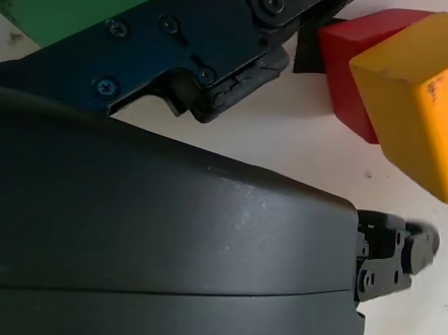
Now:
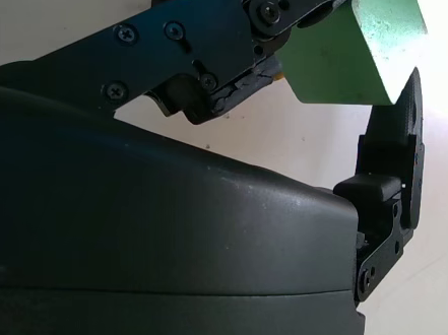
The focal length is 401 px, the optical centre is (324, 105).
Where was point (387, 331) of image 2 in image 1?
out of view
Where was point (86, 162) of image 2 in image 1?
on the gripper
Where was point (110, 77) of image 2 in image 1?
on the gripper
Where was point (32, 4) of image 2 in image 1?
hidden
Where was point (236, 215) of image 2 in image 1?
on the gripper
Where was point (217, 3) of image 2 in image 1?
on the gripper
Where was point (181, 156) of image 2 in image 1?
on the gripper
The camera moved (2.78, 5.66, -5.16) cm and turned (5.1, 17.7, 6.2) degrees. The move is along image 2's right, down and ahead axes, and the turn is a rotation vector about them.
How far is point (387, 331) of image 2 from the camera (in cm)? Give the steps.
Match in image 1: out of view, so can't triangulate
Depth by eye ≈ 44.6 cm
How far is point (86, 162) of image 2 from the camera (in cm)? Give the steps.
Match in image 1: it moves with the camera, so can't triangulate
Depth by eye ≈ 5.2 cm
